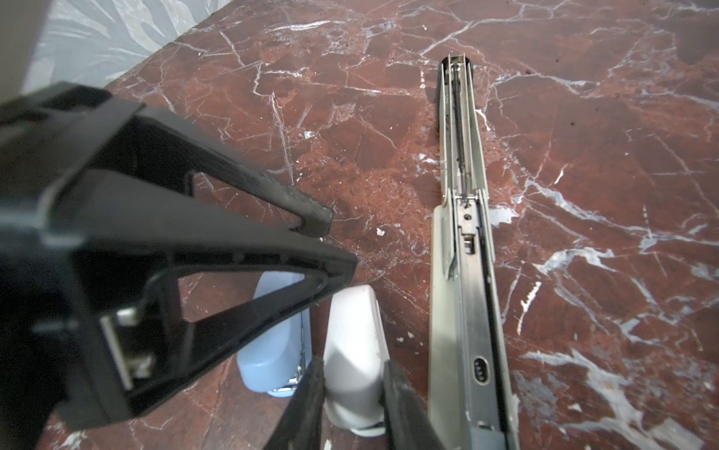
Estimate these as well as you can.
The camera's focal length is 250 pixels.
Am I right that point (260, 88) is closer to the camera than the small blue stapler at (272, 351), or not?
no
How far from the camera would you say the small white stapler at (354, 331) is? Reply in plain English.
The depth of the small white stapler at (354, 331) is 4.0 inches.
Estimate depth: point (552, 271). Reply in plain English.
The distance from the camera to point (552, 271) comes out to 5.7 inches.
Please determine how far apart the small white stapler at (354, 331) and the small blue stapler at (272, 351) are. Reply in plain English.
distance from the small white stapler at (354, 331) to the small blue stapler at (272, 351) is roughly 1.5 inches
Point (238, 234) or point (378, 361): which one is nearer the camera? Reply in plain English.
Measured from the camera, the closer of point (238, 234) and point (378, 361) is point (238, 234).
